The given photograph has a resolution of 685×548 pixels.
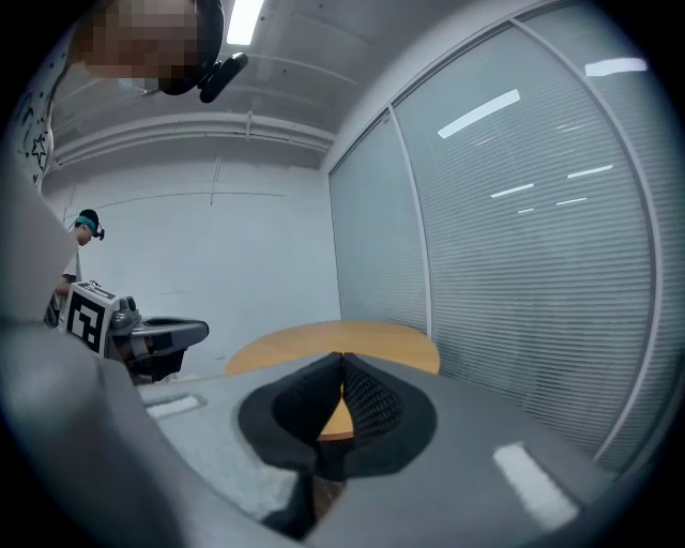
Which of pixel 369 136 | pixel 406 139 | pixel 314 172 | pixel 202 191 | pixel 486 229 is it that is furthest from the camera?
pixel 314 172

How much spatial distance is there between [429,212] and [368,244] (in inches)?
23.23

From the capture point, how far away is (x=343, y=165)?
1.592 metres

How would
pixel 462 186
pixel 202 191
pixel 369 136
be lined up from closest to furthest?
pixel 462 186, pixel 369 136, pixel 202 191

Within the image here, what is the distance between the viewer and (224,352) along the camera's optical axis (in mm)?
1374

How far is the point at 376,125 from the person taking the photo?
1104mm

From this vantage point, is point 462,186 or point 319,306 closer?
point 462,186

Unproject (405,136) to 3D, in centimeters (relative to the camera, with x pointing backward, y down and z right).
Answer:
(-88.7, -94.6, 42.0)

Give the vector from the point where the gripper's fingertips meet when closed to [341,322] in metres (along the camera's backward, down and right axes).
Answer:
(-1.085, 0.326, -0.012)

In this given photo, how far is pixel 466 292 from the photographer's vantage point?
2.302 ft

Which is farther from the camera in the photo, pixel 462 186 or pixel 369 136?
pixel 369 136

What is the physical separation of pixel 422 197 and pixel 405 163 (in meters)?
0.305

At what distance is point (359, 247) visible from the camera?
4.795 ft

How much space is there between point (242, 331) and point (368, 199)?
179.0 centimetres

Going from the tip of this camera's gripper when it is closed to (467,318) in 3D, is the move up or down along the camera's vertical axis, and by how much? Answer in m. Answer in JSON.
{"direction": "down", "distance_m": 0.181}

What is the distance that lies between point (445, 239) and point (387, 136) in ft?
3.077

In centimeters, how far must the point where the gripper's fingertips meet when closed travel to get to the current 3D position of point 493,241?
84.8

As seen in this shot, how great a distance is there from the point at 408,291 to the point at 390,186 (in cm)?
76.5

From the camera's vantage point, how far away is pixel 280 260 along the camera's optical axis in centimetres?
172.9

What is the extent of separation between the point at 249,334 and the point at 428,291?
1.715 meters

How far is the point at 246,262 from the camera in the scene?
61.73 inches

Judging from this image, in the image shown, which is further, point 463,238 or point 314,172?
point 314,172

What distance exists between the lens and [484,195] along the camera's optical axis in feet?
1.886

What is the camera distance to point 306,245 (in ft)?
6.162

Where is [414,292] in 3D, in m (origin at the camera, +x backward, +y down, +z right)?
(-0.984, 0.129, 0.450)

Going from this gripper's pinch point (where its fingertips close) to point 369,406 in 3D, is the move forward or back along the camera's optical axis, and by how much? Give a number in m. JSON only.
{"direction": "back", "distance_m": 0.043}

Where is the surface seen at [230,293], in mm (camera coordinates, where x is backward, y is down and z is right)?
(-1469, 219, -1180)
